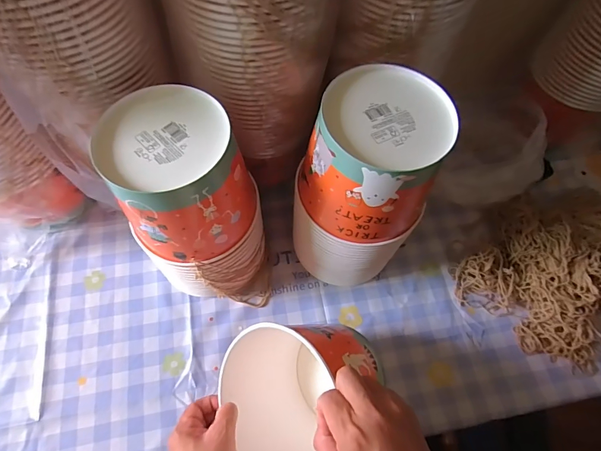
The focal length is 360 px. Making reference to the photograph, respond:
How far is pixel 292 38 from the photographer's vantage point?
35.8 centimetres

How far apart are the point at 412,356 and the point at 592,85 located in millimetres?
481

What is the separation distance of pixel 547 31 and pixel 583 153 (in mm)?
259

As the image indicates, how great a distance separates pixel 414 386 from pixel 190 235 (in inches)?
14.96

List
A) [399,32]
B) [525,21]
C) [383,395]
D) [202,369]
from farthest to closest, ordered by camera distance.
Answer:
[525,21] → [202,369] → [399,32] → [383,395]

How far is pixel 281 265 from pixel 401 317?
20.5cm

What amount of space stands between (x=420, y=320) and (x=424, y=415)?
0.436 feet

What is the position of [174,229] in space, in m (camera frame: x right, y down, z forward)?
(-0.127, 0.004, 0.369)

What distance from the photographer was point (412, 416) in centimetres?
30.0

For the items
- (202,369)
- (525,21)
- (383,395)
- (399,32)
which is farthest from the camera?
(525,21)

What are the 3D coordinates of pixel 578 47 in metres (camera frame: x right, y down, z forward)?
(0.411, -0.263, 0.536)

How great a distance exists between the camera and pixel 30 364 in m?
0.516

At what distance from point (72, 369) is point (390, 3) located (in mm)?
608

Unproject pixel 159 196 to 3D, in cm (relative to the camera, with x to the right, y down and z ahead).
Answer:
(-12.9, -2.7, 33.2)

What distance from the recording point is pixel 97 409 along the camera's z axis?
0.497 meters

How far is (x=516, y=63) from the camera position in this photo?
2.031 feet

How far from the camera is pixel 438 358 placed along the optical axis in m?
0.538

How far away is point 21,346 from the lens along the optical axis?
1.734 ft

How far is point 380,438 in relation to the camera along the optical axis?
0.908 feet

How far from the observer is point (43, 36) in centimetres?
30.8

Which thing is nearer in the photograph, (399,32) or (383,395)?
(383,395)

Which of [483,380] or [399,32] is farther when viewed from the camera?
[483,380]

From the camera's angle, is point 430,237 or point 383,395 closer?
point 383,395
